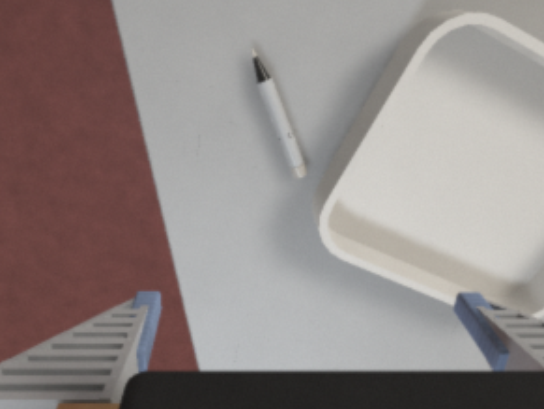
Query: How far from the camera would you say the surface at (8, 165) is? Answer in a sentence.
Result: The distance between the camera and the surface at (8, 165) comes out to 1296 mm.
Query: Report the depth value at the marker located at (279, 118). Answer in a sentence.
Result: The marker located at (279, 118) appears at a camera distance of 413 mm.
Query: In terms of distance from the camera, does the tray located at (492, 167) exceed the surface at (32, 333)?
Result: Nope
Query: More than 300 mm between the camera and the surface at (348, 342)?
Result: Yep
